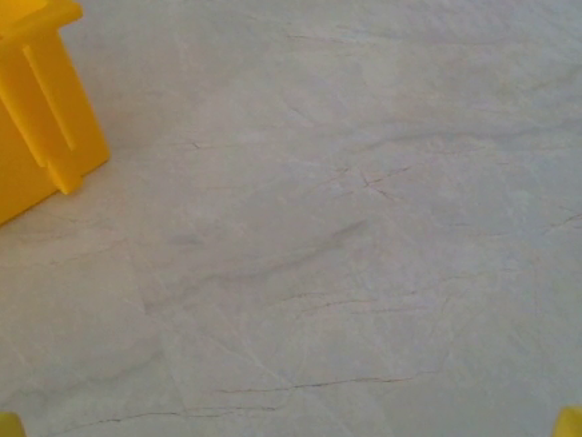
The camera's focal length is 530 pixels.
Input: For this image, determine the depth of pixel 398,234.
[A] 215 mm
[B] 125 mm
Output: A
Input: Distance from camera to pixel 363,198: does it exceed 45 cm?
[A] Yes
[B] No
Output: B
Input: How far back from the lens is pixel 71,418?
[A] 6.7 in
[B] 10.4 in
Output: A
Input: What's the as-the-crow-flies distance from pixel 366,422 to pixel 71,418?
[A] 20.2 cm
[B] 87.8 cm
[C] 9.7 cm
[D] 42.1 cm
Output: C
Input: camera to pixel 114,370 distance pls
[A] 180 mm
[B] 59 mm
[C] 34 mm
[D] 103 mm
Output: A
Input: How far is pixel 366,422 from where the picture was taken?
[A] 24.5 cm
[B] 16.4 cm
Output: B
